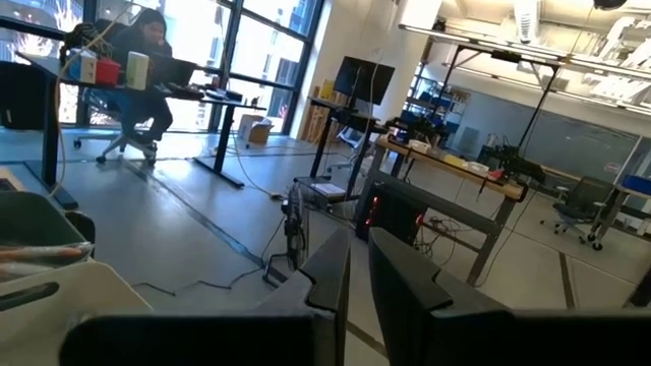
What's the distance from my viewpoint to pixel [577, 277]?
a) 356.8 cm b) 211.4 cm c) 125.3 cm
a
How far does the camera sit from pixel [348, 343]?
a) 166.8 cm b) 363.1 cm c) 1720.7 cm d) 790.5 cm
a
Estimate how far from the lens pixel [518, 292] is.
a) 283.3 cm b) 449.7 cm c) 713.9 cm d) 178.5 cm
a
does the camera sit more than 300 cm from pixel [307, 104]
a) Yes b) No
a
